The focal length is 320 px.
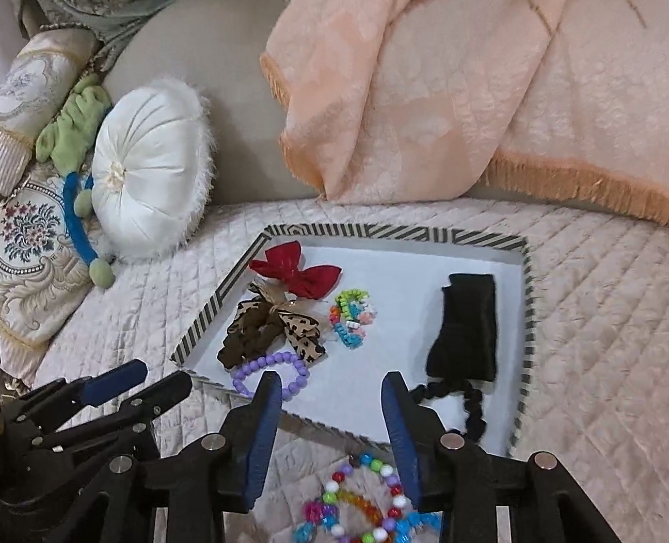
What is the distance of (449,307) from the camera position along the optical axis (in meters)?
0.258

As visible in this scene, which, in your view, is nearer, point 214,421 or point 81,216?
point 214,421

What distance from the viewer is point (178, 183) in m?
0.487

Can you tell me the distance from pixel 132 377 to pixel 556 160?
1.575 feet

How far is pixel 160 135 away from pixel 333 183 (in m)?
0.320

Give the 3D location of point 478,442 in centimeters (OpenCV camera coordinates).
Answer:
(10.4, 11.9, 18.7)

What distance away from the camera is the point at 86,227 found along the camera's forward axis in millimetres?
602

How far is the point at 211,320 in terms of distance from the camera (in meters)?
0.348

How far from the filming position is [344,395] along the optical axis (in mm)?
255

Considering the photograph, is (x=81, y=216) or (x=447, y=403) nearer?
(x=447, y=403)

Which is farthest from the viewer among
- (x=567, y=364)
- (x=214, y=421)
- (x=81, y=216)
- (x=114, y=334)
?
(x=81, y=216)

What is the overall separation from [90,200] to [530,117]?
0.866m

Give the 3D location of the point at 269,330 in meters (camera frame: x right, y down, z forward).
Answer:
(-0.064, 0.059, 0.308)

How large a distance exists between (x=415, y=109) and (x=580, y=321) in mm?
311

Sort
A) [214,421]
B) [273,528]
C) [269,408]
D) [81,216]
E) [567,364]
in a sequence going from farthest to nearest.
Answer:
[81,216] → [214,421] → [567,364] → [273,528] → [269,408]

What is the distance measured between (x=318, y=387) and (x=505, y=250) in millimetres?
233

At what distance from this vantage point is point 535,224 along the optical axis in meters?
0.343

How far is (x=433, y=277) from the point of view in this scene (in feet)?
1.067

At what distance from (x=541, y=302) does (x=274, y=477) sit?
29.1cm

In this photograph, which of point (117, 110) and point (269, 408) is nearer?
point (269, 408)

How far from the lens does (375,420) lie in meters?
0.232

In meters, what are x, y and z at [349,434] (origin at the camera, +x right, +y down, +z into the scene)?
(0.011, 0.111, 0.198)

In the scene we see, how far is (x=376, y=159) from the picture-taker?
43.6 centimetres
